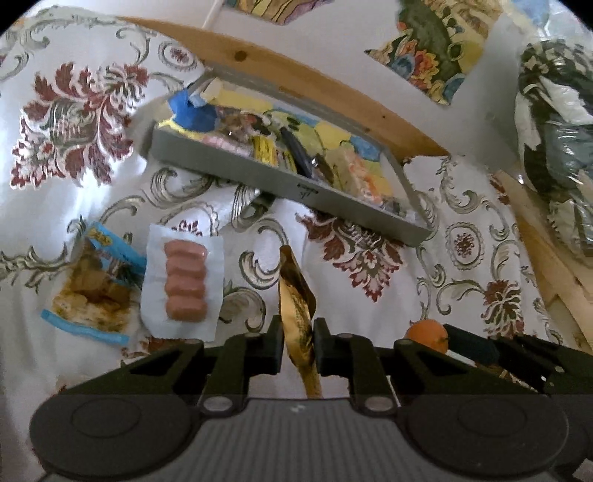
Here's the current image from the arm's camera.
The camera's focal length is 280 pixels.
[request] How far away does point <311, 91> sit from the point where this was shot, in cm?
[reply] 41.9 centimeters
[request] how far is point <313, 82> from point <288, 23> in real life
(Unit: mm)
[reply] 145 millimeters
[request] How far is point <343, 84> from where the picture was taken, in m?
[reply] 0.418 meters
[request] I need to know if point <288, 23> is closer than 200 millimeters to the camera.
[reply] Nope
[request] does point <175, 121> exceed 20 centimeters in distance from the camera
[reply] Yep
